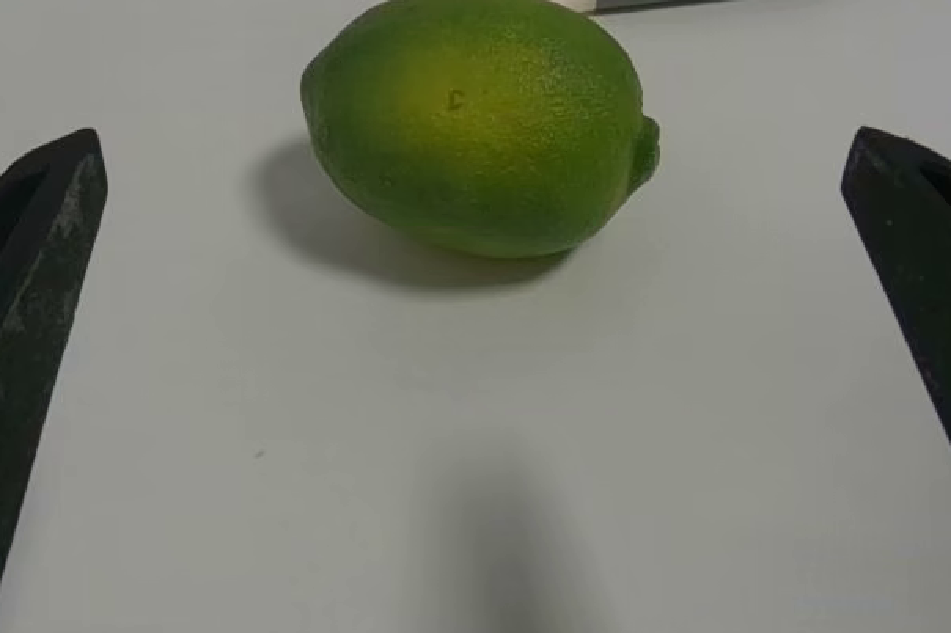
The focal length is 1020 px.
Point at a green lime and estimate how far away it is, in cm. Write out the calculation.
Location: (472, 91)
Edge pixels: (308, 124), (654, 124)
Span in the image = 654 - 308 = 346 px
Real span: about 8.0 cm
Depth = focal length * real span / span in the image = 1020 * 8.0 / 346 = 23.6 cm
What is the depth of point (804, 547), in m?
0.192
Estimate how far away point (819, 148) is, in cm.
27.7
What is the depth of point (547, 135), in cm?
21.6
